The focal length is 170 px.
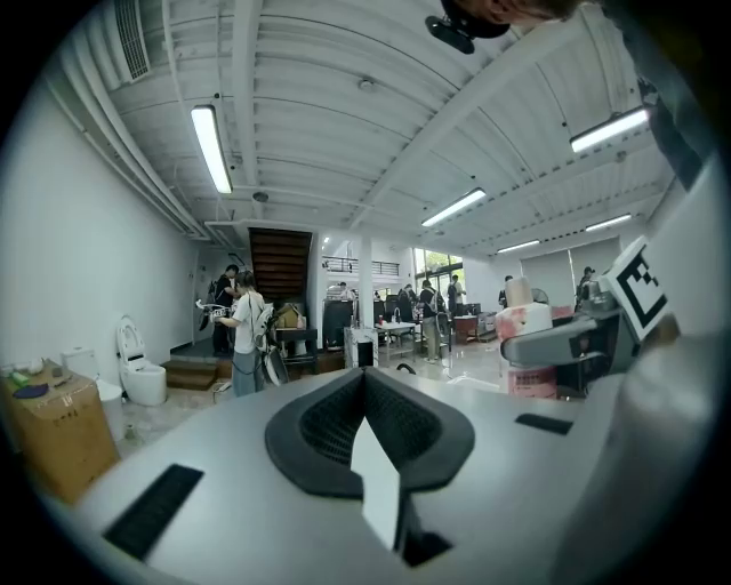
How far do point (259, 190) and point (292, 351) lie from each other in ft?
8.877

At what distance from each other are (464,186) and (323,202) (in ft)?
7.594

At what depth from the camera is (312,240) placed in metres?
3.788

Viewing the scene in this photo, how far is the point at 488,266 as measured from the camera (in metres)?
5.674

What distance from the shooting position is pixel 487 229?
11.972 ft

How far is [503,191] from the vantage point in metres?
2.204

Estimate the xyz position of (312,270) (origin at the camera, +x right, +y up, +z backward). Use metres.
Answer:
(-1.214, 0.457, -3.721)

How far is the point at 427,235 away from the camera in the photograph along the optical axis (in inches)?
164.89

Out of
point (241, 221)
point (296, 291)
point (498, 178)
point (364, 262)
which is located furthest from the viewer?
point (296, 291)

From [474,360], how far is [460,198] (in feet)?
10.157

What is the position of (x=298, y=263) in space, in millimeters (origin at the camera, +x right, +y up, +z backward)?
(-1659, 667, -3999)

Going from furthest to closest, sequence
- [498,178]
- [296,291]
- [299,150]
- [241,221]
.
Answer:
[296,291] → [241,221] → [498,178] → [299,150]

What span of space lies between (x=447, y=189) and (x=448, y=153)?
2.418 ft

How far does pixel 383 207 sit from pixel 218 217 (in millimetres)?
3046

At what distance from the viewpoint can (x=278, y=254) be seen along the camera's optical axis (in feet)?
12.114

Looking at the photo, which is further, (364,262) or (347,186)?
(364,262)

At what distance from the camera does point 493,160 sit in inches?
63.98

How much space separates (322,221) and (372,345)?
252.8 centimetres

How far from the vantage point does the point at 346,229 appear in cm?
336.8

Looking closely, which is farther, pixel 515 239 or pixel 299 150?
pixel 515 239

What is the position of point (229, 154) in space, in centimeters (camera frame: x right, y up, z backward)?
(-162.1, 160.2, -137.3)

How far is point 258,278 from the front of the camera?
12.714ft
